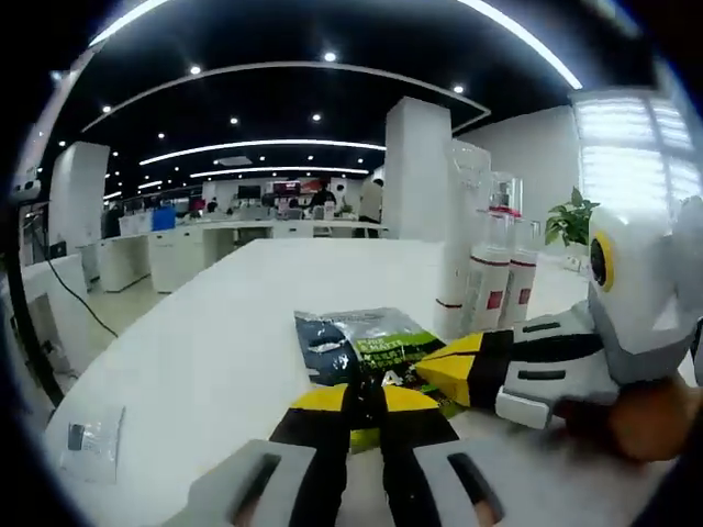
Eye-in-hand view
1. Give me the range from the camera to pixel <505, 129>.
about 2052 millimetres
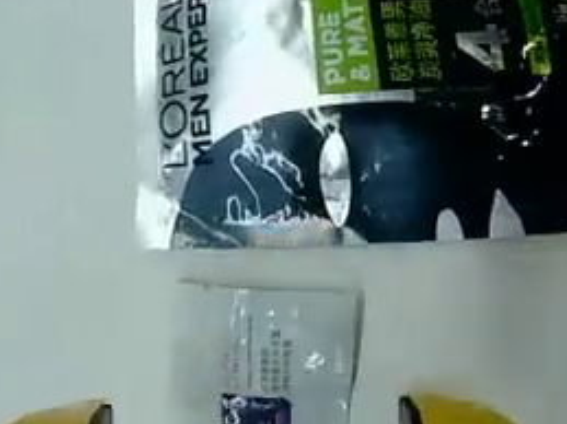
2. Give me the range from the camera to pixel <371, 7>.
about 128 millimetres
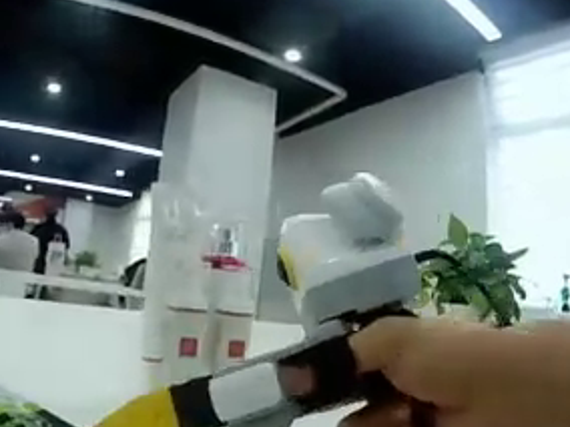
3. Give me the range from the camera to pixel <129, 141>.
about 4592 millimetres
